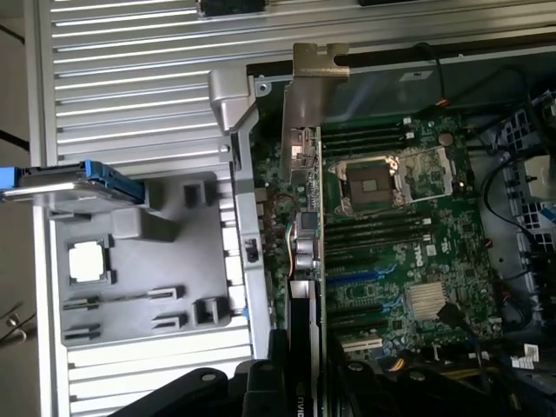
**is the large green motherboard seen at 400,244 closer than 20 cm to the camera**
no

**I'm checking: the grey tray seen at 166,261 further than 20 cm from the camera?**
yes

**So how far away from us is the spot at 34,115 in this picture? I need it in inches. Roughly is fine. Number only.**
19

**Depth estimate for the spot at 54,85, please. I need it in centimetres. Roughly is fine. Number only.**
49

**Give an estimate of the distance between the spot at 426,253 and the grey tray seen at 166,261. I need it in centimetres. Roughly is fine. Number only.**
34

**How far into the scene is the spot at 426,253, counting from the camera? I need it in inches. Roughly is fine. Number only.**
17

